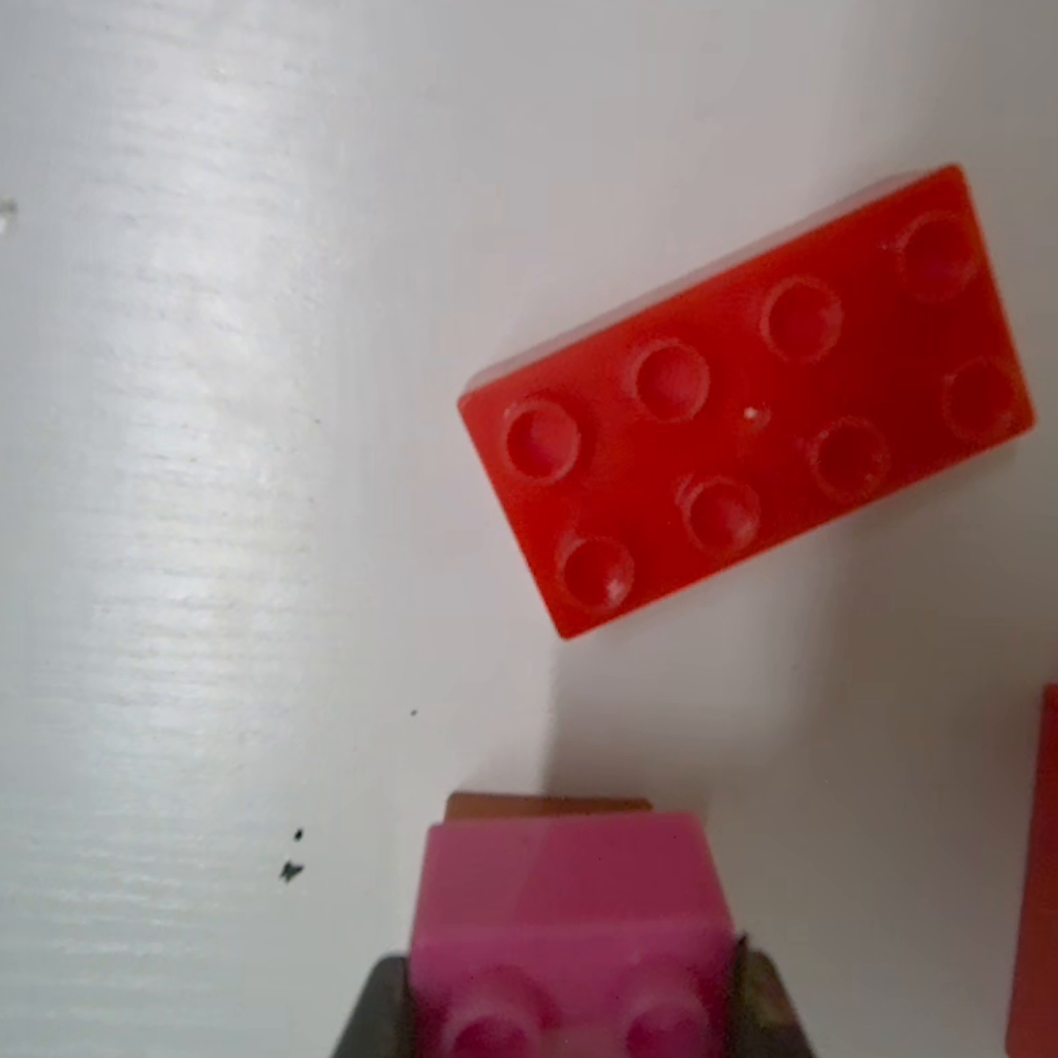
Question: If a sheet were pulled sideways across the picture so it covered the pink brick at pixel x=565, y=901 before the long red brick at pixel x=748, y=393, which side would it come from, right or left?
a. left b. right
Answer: a.

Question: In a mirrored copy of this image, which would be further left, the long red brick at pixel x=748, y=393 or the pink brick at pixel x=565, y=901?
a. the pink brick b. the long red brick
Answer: b.

